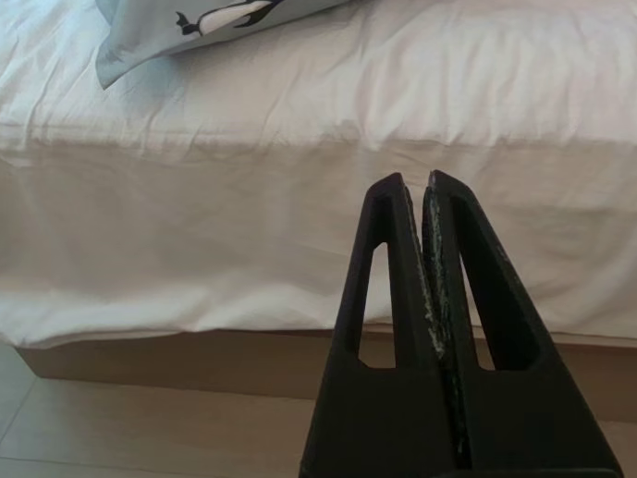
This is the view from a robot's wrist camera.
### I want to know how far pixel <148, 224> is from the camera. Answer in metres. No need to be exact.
Its depth is about 0.59 metres.

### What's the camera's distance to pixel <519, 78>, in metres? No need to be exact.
0.48 metres, roughly.

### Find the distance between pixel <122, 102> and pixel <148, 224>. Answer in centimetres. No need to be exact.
Around 12 centimetres.

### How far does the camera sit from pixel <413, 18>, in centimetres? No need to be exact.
Depth: 56 centimetres.

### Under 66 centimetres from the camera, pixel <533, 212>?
yes

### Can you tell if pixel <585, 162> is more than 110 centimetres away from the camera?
no

